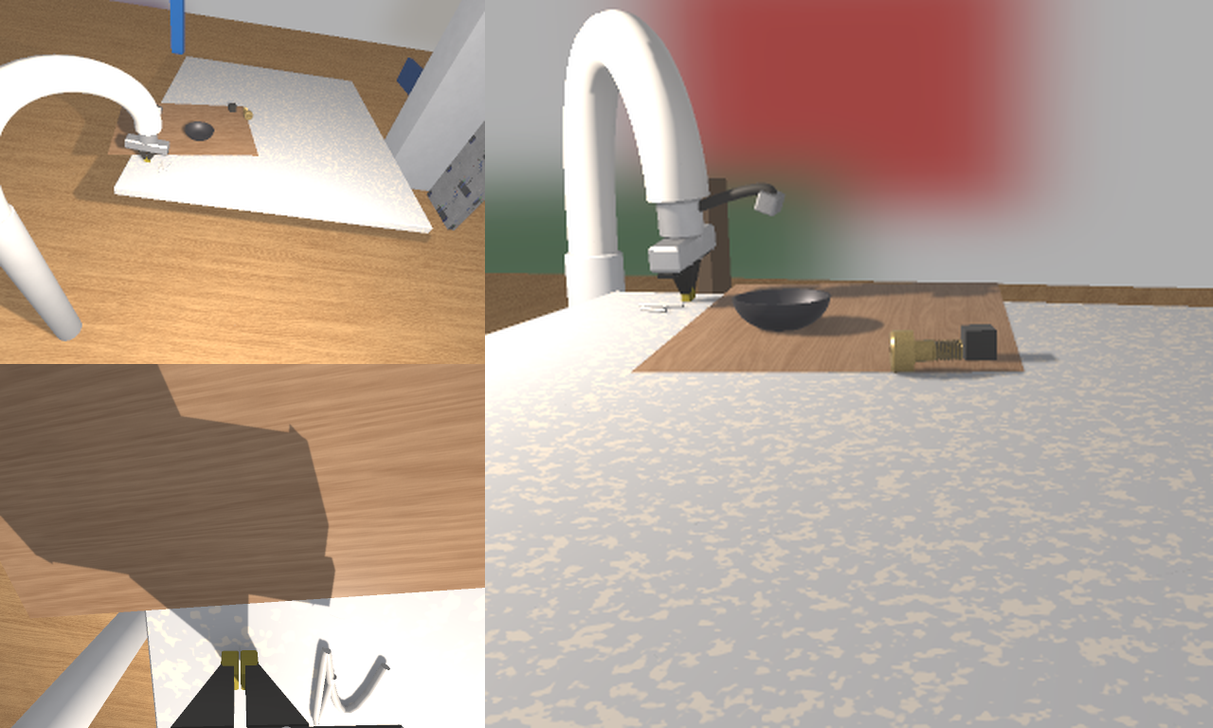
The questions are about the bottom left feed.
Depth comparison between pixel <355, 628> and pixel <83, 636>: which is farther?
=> pixel <83, 636>
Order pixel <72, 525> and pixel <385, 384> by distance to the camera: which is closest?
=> pixel <385, 384>
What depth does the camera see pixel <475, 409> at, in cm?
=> approx. 9.1 cm
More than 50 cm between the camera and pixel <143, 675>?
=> yep
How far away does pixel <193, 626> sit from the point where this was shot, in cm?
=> approx. 14.0 cm
